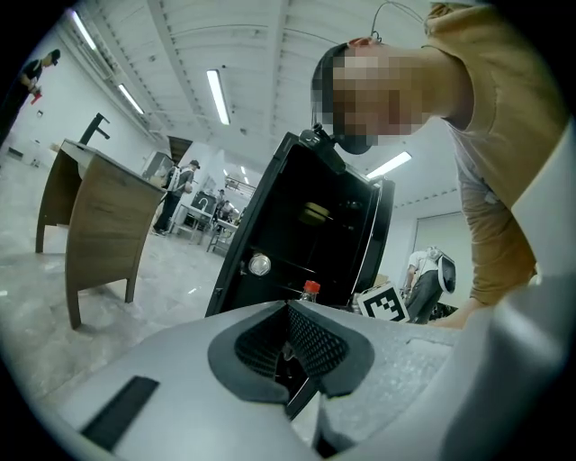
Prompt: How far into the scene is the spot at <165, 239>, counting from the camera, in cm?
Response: 209.2cm

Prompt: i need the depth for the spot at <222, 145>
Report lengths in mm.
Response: 3537mm

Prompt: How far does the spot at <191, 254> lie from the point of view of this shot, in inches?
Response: 84.7in

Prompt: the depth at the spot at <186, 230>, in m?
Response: 2.872m

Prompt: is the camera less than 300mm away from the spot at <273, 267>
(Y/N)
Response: N

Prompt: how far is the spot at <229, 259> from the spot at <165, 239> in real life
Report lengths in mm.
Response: 2854mm

